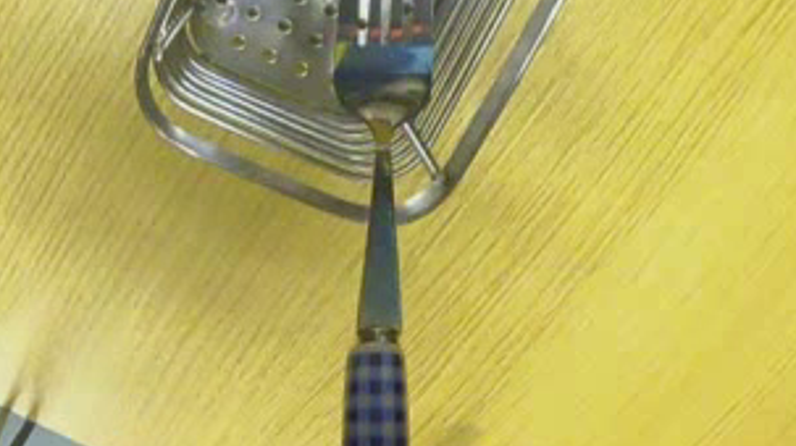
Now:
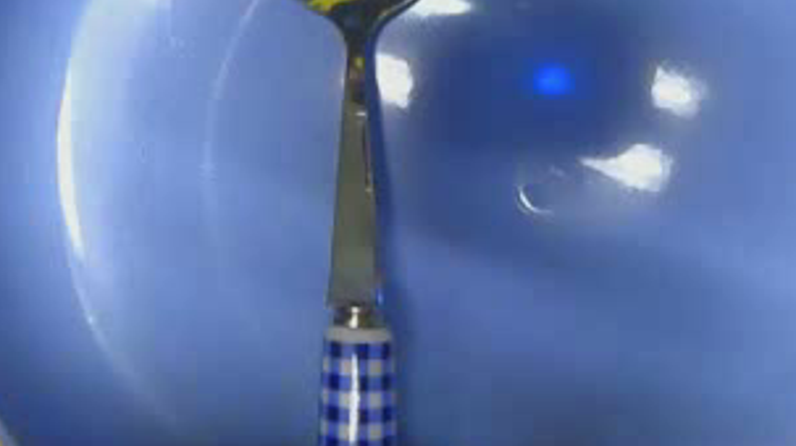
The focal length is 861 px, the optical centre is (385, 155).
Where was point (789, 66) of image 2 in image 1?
out of view
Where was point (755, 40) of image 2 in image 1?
out of view
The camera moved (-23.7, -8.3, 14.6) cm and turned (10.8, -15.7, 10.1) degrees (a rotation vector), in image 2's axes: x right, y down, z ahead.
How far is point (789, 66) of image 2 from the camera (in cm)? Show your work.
In image 1: out of view, so can't triangulate
Depth by eye ~ 13.6 cm
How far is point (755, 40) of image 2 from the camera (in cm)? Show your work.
In image 1: out of view, so can't triangulate
Depth by eye ~ 13.6 cm
